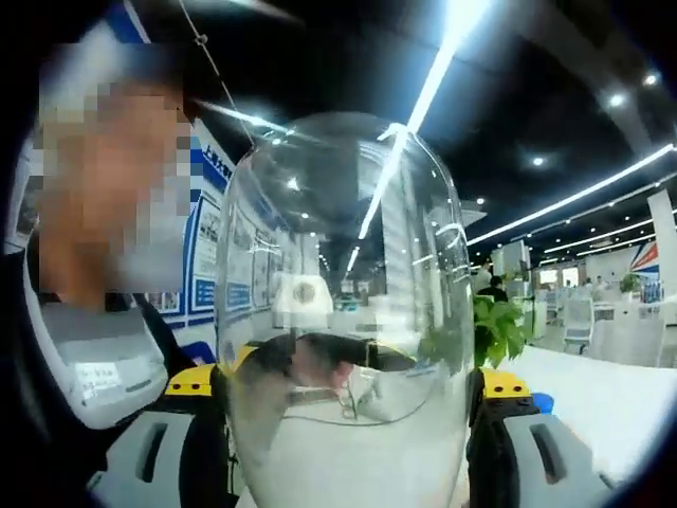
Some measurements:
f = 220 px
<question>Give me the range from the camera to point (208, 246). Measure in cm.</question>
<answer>193.7 centimeters or so.</answer>
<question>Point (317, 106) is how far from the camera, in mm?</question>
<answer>That's 2012 millimeters.</answer>
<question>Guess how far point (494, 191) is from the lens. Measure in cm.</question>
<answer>Estimated at 294.1 centimeters.</answer>
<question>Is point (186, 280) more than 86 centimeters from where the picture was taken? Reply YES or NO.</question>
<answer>YES.</answer>
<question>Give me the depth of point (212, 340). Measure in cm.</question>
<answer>192.6 centimeters, roughly.</answer>
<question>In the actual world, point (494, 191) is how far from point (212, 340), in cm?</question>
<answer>Just about 439.5 centimeters.</answer>
